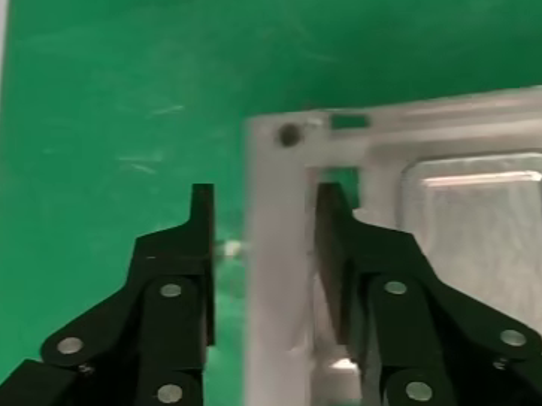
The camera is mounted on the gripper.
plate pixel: column 483, row 258
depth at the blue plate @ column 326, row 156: no blue plate in this image
